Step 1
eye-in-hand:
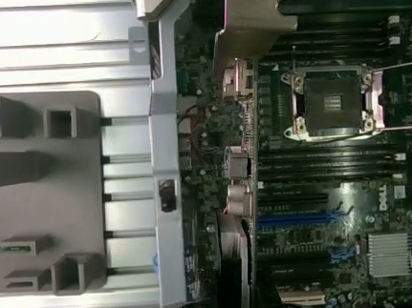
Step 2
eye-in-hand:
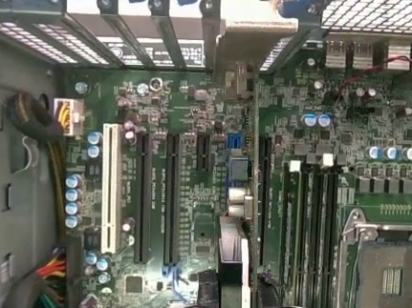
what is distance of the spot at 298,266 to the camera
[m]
0.259 m.

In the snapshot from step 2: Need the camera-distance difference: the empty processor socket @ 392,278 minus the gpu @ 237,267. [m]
0.130 m.

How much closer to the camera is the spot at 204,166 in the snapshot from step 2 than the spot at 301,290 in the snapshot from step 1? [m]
0.125 m.

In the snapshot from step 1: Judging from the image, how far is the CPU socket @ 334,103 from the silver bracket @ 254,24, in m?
0.289 m.

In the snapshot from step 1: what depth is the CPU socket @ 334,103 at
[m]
0.378 m.

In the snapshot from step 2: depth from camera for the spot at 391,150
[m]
0.250 m.

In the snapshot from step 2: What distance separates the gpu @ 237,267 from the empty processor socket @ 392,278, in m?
0.184 m.

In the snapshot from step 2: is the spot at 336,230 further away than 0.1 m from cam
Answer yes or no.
Yes.

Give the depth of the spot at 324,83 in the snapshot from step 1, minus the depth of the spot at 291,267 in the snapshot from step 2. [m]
0.118 m.

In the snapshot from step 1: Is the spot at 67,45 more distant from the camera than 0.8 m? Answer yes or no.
No.

